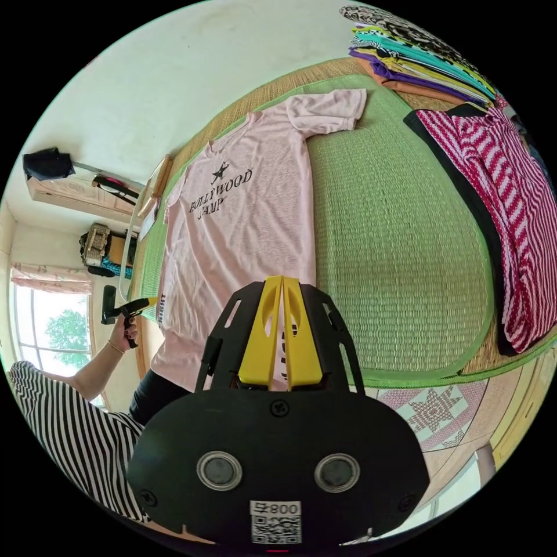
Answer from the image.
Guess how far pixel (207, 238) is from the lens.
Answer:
That's 32.7 centimetres.
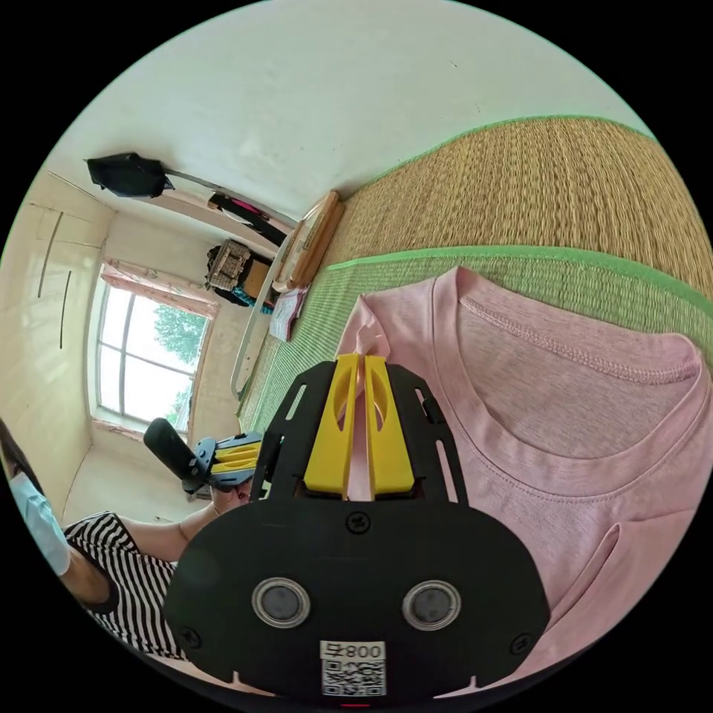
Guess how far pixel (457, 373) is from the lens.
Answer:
That's 15.0 centimetres.
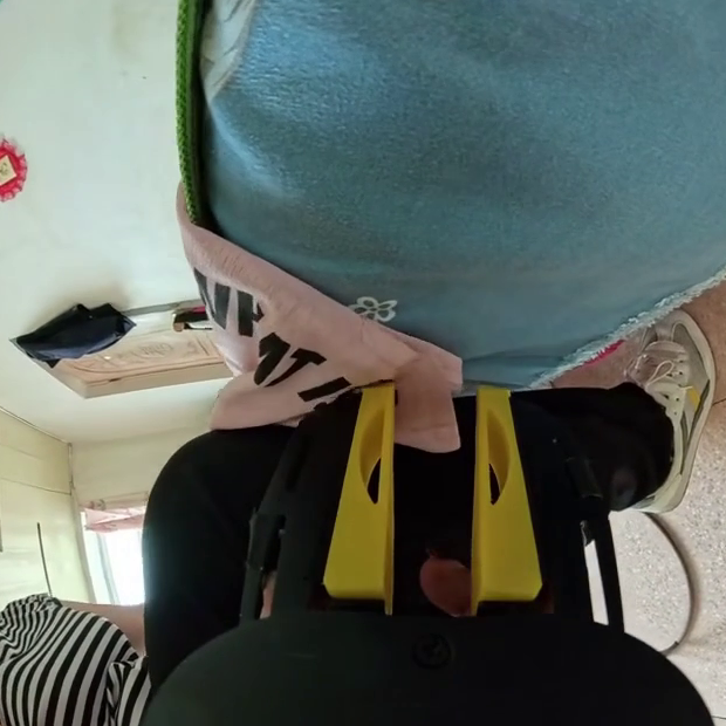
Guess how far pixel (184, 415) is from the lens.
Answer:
That's 280.9 centimetres.
